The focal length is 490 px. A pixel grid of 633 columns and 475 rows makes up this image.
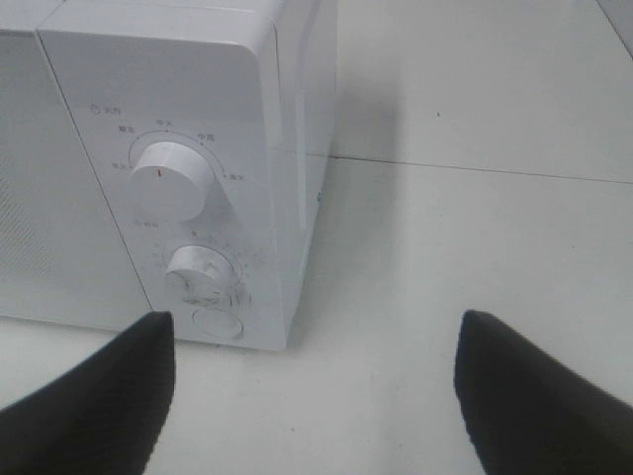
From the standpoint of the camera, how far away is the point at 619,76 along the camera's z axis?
0.675m

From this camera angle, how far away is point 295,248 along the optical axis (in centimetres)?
35.3

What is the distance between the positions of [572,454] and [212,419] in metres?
0.314

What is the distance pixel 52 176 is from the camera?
0.267 metres

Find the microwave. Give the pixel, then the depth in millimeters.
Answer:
[59,208], 285 millimeters

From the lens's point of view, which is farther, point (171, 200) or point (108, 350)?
point (171, 200)

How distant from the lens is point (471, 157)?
553 mm

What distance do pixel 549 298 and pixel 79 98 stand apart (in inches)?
14.96

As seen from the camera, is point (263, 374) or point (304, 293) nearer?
point (263, 374)

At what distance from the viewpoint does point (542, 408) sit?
0.083m

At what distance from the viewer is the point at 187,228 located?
0.280m

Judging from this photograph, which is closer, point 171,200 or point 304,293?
point 171,200

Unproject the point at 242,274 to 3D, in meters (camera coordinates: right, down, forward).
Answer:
(-0.045, 0.035, 0.304)

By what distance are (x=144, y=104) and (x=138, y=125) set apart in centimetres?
1.3

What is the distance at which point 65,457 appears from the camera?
0.069 m

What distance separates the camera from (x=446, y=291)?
16.70 inches

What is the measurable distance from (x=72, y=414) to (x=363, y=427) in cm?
30.0

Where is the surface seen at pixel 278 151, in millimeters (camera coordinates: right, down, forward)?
(-20, -35, 261)
